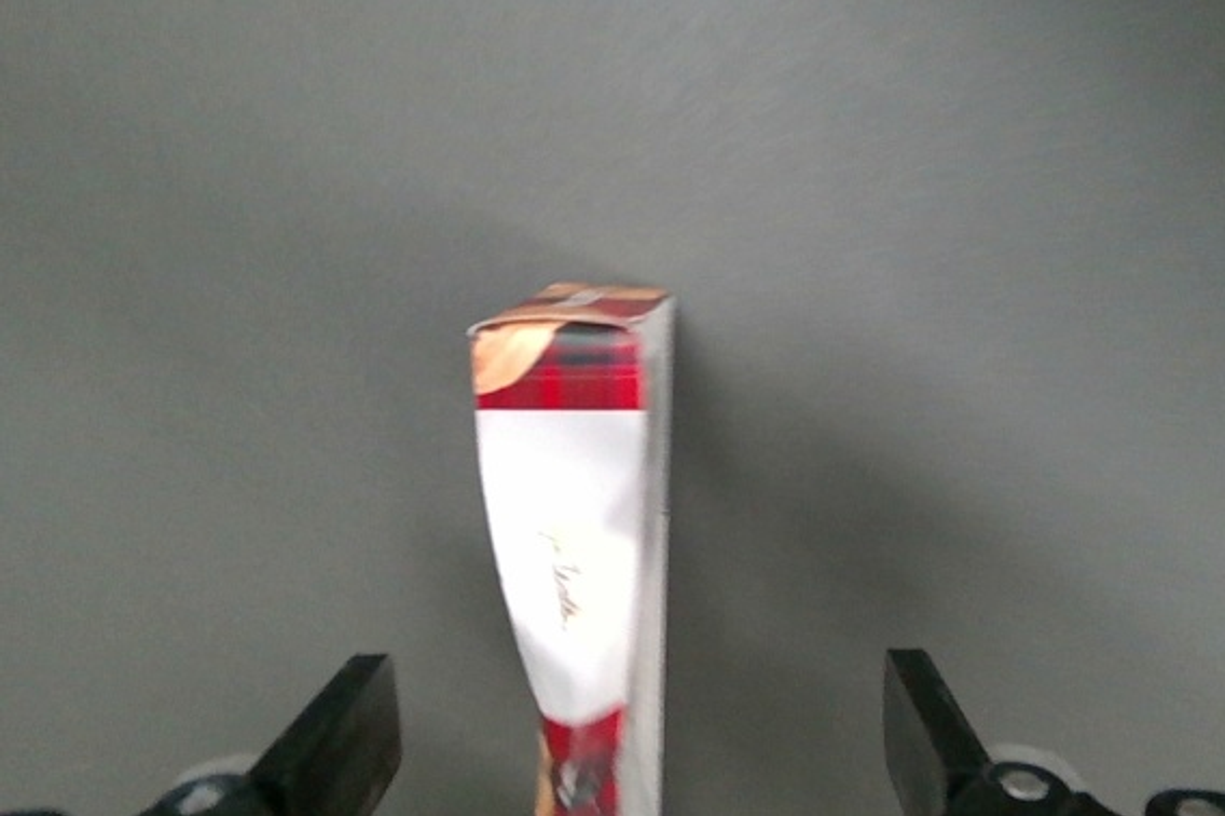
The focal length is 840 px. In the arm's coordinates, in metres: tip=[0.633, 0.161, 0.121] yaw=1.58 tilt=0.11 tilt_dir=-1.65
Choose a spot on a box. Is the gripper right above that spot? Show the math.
Box: pixel (572, 570)
Spot straight below the gripper: (698, 487)
Offset right in the image ≈ -0.020 m
Offset up in the image ≈ 0.004 m
Image right, in the arm's axes = (cos(yaw), sin(yaw)) = (cos(1.58), sin(1.58)) = (-0.009, 1.000)
Image up, in the arm's axes = (-sin(yaw), cos(yaw)) = (-1.000, -0.009)
Move = offset right × image right + offset up × image up = -0.020 × (-0.009, 1.000) + 0.004 × (-1.000, -0.009) = (-0.004, -0.020) m
Goal = tip + move = (0.633, 0.161) + (-0.004, -0.020) = (0.629, 0.141) m
Distance to move = √((-0.004)² + (-0.020)²) = 0.02040 m
Lined up (within 0.02 m)? 0.02040 ≥ 0.02, so no
